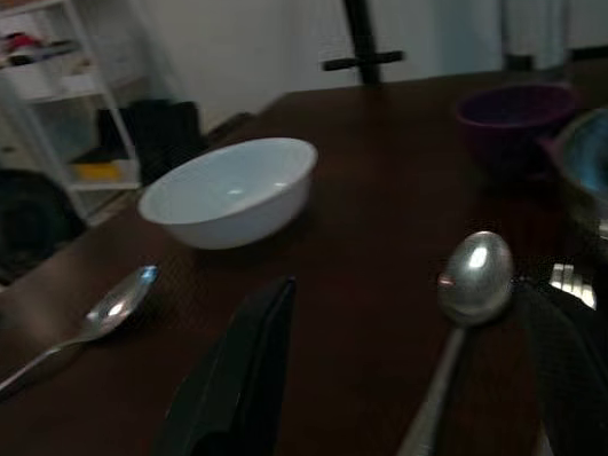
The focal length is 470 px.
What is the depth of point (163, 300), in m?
0.353
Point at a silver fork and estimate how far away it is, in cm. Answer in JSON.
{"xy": [565, 277], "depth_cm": 27.5}
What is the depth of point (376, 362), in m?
0.255
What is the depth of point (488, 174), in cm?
37.9
